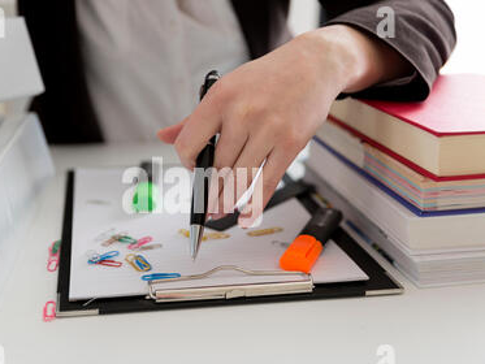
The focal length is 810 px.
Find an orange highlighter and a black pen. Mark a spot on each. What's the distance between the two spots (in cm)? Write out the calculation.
Orange highlighter: pixel (311, 241), depth ≈ 56.5 cm
Black pen: pixel (202, 180), depth ≈ 54.1 cm
Difference across the image ≈ 8.7 cm
Depth difference = 56.5 - 54.1 = 2.4 cm
Straight-line distance = √(difference across the image² + depth difference²) = √(8.7² + 2.4²) = 9.0 cm
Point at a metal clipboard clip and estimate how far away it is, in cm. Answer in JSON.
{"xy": [229, 290], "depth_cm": 52.2}
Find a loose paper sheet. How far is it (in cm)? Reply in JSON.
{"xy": [176, 245], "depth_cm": 58.5}
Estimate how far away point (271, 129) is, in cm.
53.4
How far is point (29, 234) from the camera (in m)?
0.630
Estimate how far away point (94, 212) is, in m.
0.645
